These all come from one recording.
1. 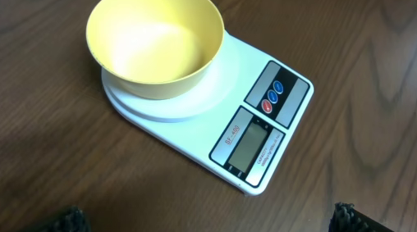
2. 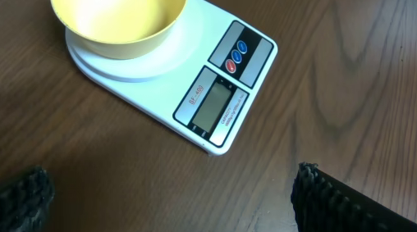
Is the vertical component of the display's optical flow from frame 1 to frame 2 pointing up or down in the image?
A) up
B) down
A)
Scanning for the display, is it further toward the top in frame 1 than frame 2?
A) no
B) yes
A)
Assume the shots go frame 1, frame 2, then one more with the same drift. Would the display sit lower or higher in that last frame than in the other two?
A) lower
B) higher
B)
